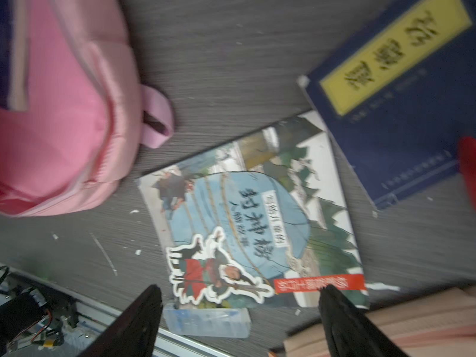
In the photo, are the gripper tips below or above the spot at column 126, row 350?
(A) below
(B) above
B
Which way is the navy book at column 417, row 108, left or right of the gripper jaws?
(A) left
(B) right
B
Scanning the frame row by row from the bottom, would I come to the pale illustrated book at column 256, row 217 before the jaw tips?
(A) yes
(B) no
B
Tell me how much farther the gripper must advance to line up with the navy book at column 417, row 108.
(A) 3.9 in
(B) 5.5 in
A
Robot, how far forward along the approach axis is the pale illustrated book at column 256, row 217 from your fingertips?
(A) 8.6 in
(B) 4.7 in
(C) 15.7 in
B
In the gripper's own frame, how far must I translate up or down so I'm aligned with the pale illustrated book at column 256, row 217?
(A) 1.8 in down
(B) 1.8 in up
A
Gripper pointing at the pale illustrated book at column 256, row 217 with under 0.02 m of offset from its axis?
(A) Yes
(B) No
B
